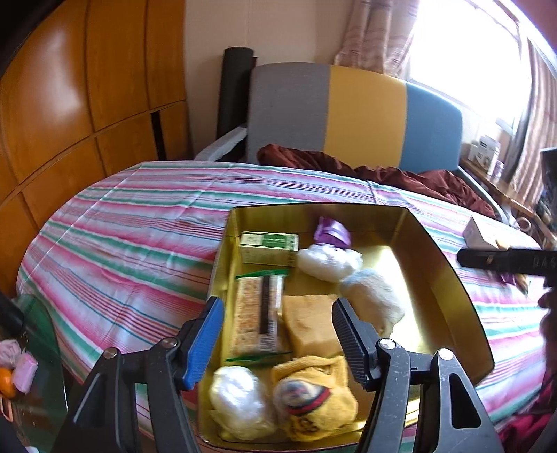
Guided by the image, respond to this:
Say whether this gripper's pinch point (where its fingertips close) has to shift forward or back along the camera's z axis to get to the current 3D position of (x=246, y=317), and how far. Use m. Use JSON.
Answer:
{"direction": "forward", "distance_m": 0.062}

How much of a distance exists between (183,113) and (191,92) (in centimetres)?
16.0

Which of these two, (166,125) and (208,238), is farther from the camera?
(166,125)

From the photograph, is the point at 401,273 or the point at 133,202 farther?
the point at 133,202

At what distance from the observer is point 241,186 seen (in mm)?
429

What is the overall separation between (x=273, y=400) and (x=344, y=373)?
0.06m

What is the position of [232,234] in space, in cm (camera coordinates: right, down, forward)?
(-5.8, -1.2, 27.9)

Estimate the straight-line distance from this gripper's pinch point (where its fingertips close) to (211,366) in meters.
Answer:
0.09

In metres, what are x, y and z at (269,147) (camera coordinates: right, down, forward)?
(-0.020, -0.265, 0.547)

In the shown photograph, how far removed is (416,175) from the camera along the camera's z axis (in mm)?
596

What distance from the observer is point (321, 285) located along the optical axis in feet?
0.82

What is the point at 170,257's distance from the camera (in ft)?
0.92

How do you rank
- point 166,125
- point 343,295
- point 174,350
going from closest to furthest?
point 174,350 < point 343,295 < point 166,125

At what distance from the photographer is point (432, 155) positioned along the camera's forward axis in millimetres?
782

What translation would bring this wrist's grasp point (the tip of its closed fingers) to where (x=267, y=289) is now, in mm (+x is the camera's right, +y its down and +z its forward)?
(-9, 12, 86)

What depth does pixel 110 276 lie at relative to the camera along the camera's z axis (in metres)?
0.25

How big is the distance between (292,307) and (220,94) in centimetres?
115.9

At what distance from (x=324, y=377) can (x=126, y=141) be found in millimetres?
1063

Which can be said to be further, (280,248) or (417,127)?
(417,127)

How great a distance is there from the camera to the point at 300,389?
4.52 inches

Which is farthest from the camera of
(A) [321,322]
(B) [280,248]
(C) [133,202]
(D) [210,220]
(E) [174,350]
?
(C) [133,202]

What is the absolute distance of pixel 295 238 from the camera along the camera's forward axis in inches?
10.57

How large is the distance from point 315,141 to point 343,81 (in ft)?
1.11

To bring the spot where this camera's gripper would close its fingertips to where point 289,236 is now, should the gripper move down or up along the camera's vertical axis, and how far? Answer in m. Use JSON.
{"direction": "up", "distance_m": 0.043}

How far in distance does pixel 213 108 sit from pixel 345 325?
4.626 feet

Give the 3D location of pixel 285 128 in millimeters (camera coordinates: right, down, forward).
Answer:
(40, -531, 884)

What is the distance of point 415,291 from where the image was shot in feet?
0.78
